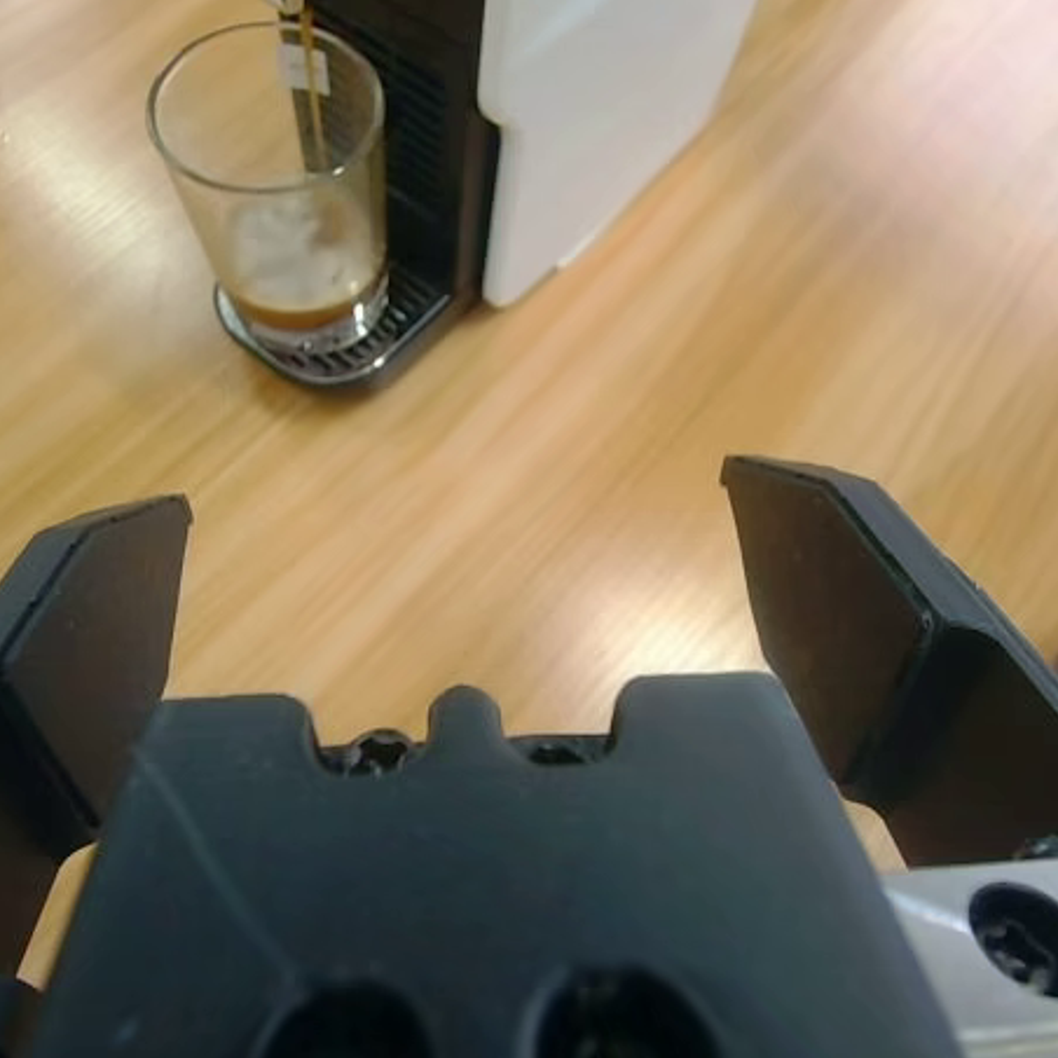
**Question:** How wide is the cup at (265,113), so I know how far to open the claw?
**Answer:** About 6 centimetres, judging by the image.

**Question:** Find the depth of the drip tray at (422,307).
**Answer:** Approximately 29 centimetres.

